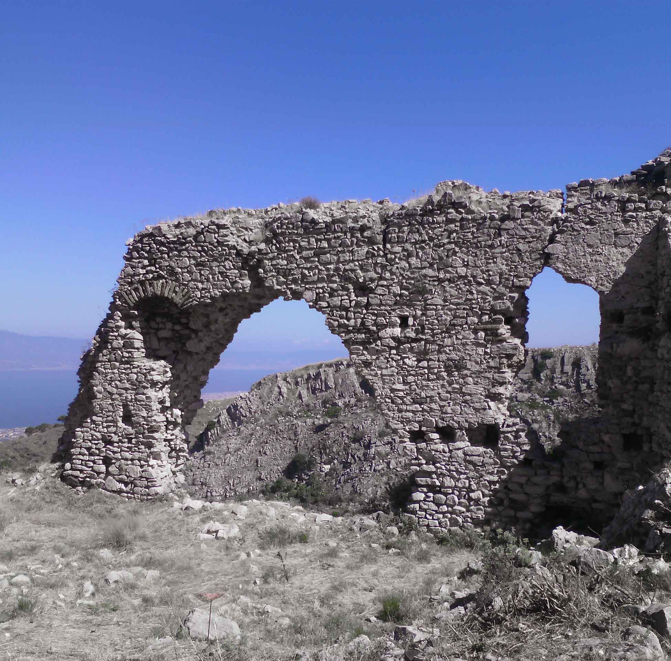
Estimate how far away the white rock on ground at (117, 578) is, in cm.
630.9
